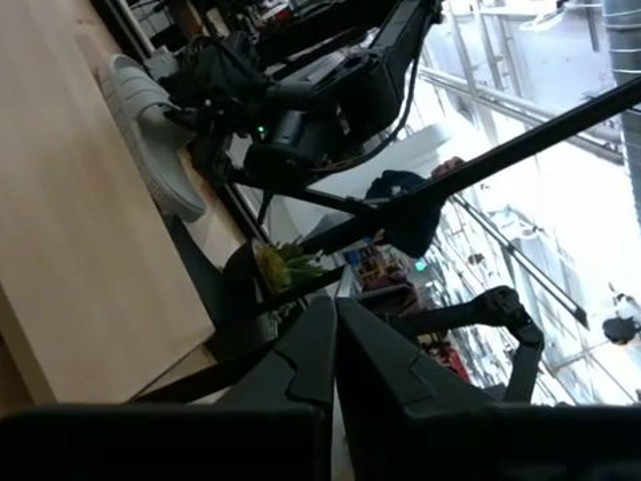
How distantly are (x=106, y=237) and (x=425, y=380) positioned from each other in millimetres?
287

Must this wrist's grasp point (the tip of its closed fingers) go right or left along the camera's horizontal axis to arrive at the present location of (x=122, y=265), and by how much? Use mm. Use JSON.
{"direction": "left", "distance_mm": 148}

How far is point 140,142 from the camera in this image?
47.3 centimetres

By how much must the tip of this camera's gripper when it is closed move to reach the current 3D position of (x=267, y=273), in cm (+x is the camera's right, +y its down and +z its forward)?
(-7.6, 2.4, 46.4)

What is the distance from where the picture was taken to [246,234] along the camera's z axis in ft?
2.62

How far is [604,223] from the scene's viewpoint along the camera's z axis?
11.791 ft

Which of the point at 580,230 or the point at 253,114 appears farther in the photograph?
the point at 580,230

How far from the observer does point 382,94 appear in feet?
1.53

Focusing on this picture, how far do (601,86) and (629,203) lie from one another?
943mm

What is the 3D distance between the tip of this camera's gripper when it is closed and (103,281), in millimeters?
221

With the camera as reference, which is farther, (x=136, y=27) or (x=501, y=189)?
(x=501, y=189)

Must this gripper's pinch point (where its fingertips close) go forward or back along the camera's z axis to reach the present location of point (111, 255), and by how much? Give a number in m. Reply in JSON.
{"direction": "forward", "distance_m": 0.186}

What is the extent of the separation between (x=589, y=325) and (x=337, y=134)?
451.9cm

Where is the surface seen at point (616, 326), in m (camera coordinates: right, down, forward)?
(2.542, 0.743, 3.797)

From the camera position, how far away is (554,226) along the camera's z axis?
4218mm

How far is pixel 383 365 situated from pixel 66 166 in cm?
29.4

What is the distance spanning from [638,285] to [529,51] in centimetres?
222.8

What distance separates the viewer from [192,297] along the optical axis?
15.19 inches

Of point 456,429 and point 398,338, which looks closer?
point 456,429

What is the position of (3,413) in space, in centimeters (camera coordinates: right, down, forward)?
(-16.2, 8.9, 21.1)

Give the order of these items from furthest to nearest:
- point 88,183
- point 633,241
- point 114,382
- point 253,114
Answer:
point 633,241 → point 253,114 → point 88,183 → point 114,382

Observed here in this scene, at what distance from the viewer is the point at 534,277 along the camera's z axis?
174.50 inches

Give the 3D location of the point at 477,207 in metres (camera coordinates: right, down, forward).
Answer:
(1.774, -0.369, 4.985)

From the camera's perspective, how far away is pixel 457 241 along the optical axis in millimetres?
4971

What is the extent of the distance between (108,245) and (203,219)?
331 millimetres

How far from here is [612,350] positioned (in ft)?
13.14

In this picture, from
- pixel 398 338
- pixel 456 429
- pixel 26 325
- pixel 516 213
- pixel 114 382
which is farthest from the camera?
pixel 516 213
